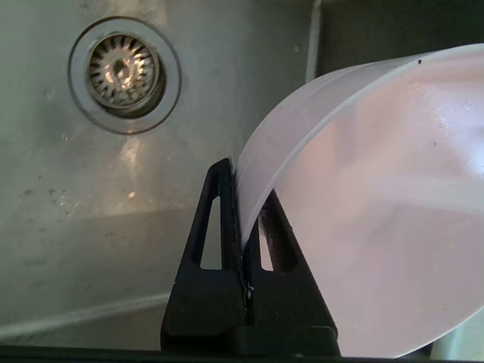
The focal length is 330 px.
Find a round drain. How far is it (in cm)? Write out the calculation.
Position in the image: (124, 64)
Edges: (82, 34), (165, 117)
Span in the image = √((165 − 82)² + (117 − 34)²) = 117 px
True span ≈ 12.0 cm
Distance = focal length × true span / span in the image = 330 × 12.0 / 117 = 33.8 cm
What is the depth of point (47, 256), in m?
0.352
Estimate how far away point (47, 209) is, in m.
0.347
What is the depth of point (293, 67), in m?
0.421
